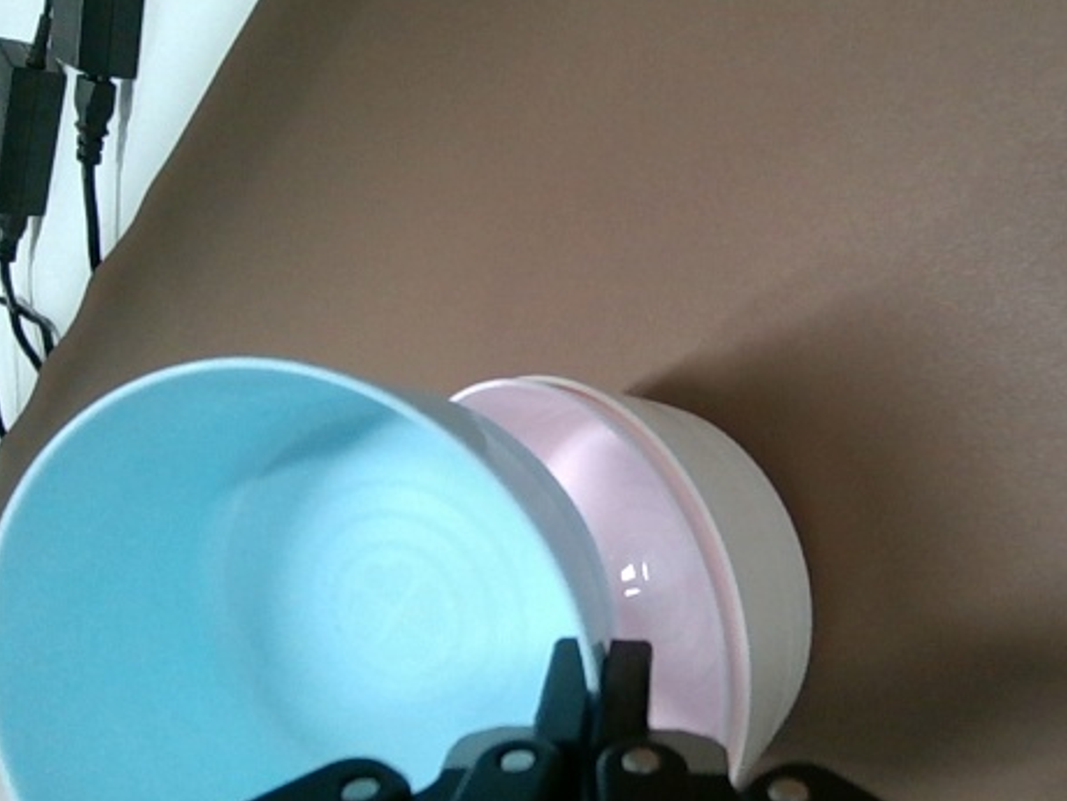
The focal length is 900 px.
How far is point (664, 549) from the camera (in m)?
0.197
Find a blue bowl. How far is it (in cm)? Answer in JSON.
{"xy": [267, 597], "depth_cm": 19.6}
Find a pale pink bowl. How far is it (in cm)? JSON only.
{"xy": [666, 551], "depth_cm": 19.7}
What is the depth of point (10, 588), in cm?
16.5
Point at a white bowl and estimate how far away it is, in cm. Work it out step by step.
Location: (773, 556)
Endpoints: (575, 382), (786, 719)
Span in pixels = sqrt((786 - 575)^2 + (719 - 382)^2) = 398 px
Actual span ≈ 9.5 cm
Distance = focal length * actual span / span in pixels = 900 * 9.5 / 398 = 21.5 cm
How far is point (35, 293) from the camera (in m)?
0.650
